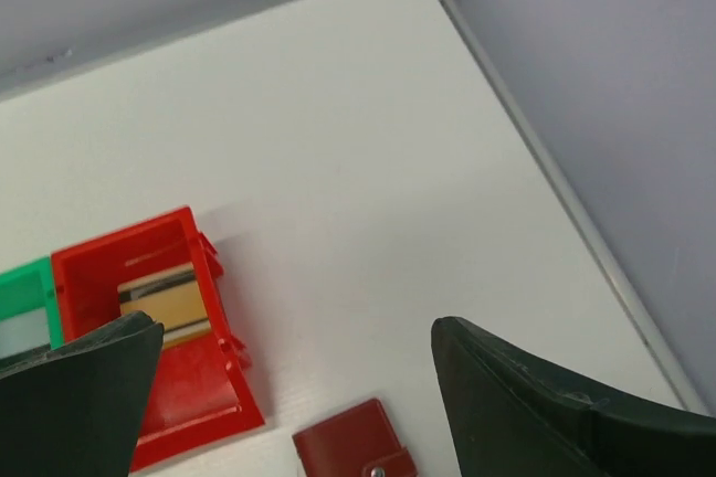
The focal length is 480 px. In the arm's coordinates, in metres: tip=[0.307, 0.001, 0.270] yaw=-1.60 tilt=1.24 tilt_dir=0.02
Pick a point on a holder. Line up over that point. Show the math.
Holder: at (339, 465)
Spot straight below the gripper: (338, 398)
Error right in the image ≈ 0.001 m
Error up in the image ≈ -0.052 m
Image right, in the arm's axes = (cos(yaw), sin(yaw)) = (cos(-1.60), sin(-1.60)) = (-0.029, -1.000)
Image up, in the arm's axes = (-sin(yaw), cos(yaw)) = (1.000, -0.029)
Move = error right · image right + error up · image up = 0.001 · (-0.029, -1.000) + (-0.052) · (1.000, -0.029) = (-0.052, 0.001) m
Target = tip + move = (0.307, 0.001) + (-0.052, 0.001) = (0.255, 0.002) m
Distance to move = √((-0.052)² + 0.001²) = 0.052 m
Already lined up (within 0.02 m)? 0.052 ≥ 0.02, so no
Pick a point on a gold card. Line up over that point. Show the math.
Gold card: at (162, 304)
Spot straight below the gripper: (338, 398)
Error right in the image ≈ -0.151 m
Error up in the image ≈ 0.078 m
Image right, in the arm's axes = (cos(yaw), sin(yaw)) = (cos(-1.60), sin(-1.60)) = (-0.029, -1.000)
Image up, in the arm's axes = (-sin(yaw), cos(yaw)) = (1.000, -0.029)
Move = error right · image right + error up · image up = -0.151 · (-0.029, -1.000) + 0.078 · (1.000, -0.029) = (0.082, 0.149) m
Target = tip + move = (0.307, 0.001) + (0.082, 0.149) = (0.389, 0.150) m
Distance to move = √(0.082² + 0.149²) = 0.170 m
Already lined up (within 0.02 m)? 0.170 ≥ 0.02, so no
